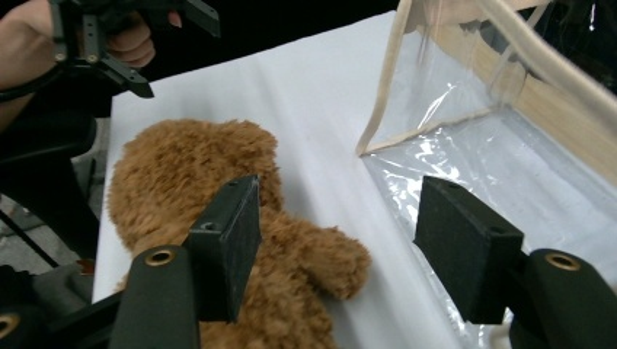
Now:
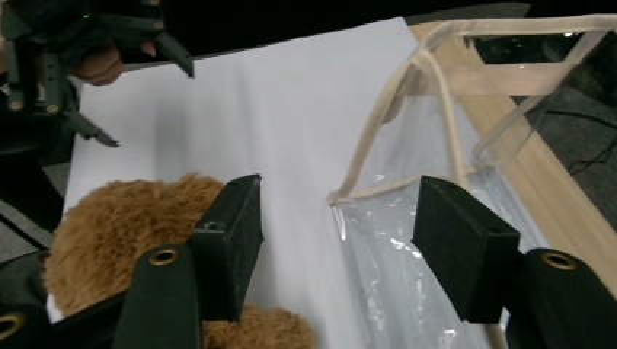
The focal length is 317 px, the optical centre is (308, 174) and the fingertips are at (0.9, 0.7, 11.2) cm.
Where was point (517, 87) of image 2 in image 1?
[518, 1]
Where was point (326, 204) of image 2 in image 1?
[356, 156]
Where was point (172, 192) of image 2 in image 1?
[219, 126]
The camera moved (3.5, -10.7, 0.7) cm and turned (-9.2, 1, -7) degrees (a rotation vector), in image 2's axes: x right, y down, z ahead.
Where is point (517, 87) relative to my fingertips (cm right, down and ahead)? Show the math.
In image 1: (518, 1)
Lens distortion: small
With the camera's turn undone = (518, 1) rotated by (9.2, -1, 7) degrees = (555, -39)
Parallax in y = -39 - 87 = -126 px
Pixels from centre = -39 - 174 = -213 px
Depth = (focal length × move down - pixels from centre × move ahead) / parallax = (317 × (-10.7) - (-213) × 0.7) / (-126) = (-3391.9 - (-149.1)) / (-126) = -3242.8 / (-126) = 25.7 cm
Right of the camera ≈ 17.1 cm
Down from the camera ≈ -7.1 cm
From the fingertips = (right, down, depth) - fingertips = (17.1, -7.1, 25.7) - (0.9, 0.7, 11.2) = (16.2, -7.8, 14.5) cm
Between the fingers? no
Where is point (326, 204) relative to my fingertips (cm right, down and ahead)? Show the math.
In image 1: (356, 156)
Lens distortion: small
With the camera's turn undone = (356, 156) rotated by (9.2, -1, 7) degrees = (356, 110)
Parallax in y = 110 - 204 = -94 px
Pixels from centre = 110 - 174 = -64 px
Depth = (focal length × move down - pixels from centre × move ahead) / parallax = (317 × (-10.7) - (-64) × 0.7) / (-94) = (-3391.9 - (-44.8)) / (-94) = -3347.1 / (-94) = 35.6 cm
Right of the camera = (x - centre x) × depth / focal length = (326 - 308) × 35.6 / 317 = 2.0 cm
Down from the camera = (y - centre y) × depth / focal length = (204 - 174) × 35.6 / 317 = 3.4 cm
From the fingertips = (right, down, depth) - fingertips = (2.0, 3.4, 35.6) - (0.9, 0.7, 11.2) = (1.1, 2.7, 24.4) cm
Between the fingers? no
